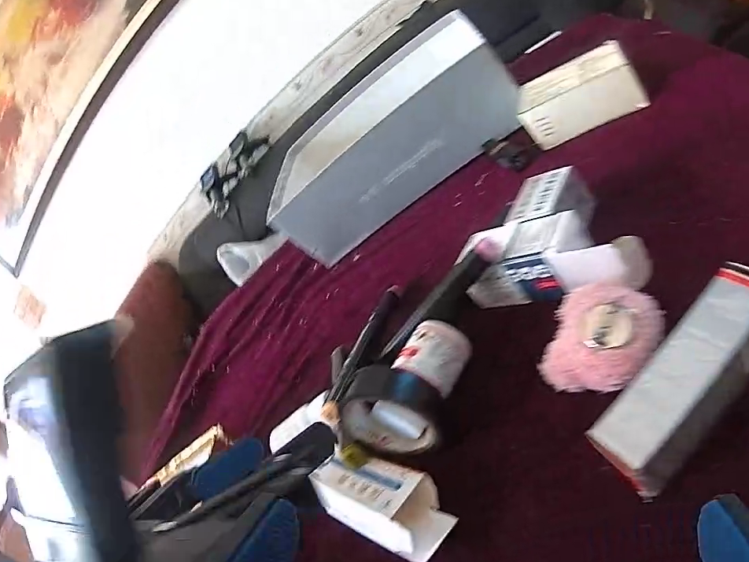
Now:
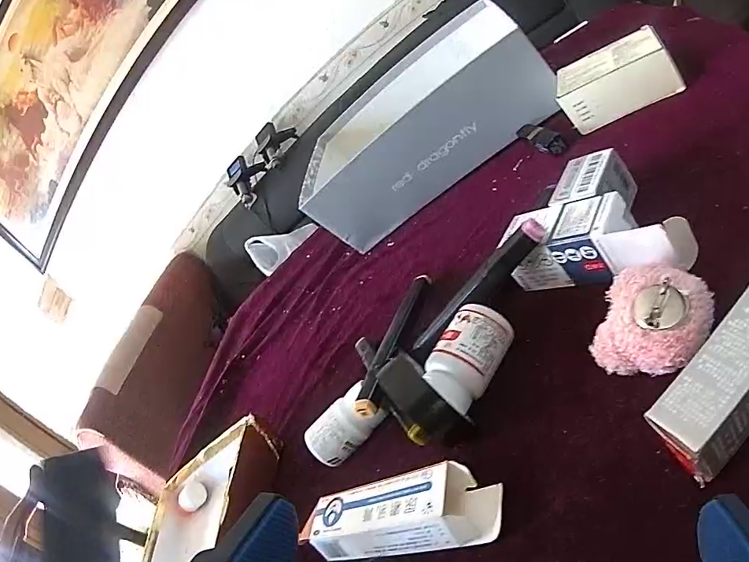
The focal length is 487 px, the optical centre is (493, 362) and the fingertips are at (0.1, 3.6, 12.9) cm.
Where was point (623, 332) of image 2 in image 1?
[572, 351]
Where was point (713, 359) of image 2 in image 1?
[658, 378]
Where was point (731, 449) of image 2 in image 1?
[674, 466]
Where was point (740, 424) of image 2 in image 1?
[684, 442]
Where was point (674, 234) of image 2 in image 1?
[626, 253]
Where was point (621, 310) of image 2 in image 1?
[570, 329]
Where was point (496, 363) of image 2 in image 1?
[453, 380]
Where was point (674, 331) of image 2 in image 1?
[623, 350]
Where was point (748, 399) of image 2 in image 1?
[692, 417]
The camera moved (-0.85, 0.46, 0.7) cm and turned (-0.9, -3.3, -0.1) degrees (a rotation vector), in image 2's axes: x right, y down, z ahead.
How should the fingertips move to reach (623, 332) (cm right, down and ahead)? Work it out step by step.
Same point in image 1: (572, 351)
Lens distortion: too large to triangulate
Depth by eye ≈ 20.2 cm
Right of the camera = (x − centre x) × depth / focal length = (623 − 493) × 20.2 / 487 = 5.4 cm
Down from the camera = (y − centre y) × depth / focal length = (332 − 362) × 20.2 / 487 = -1.2 cm
From the fingertips = (right, down, depth) − fingertips = (5.4, -1.2, 20.2) − (0.1, 3.6, 12.9) = (5.3, -4.8, 7.3) cm
If I closed now, would that point be between the fingertips? no
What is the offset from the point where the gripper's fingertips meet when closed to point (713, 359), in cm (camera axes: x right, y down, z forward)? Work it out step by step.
Same point in image 1: (658, 378)
Lens distortion: too large to triangulate
Depth by eye ≈ 16.2 cm
Right of the camera ≈ 7.9 cm
Down from the camera ≈ -0.1 cm
From the fingertips = (right, down, depth) − fingertips = (7.9, -0.1, 16.2) − (0.1, 3.6, 12.9) = (7.8, -3.7, 3.3) cm
If I closed now, would that point be between the fingertips? no
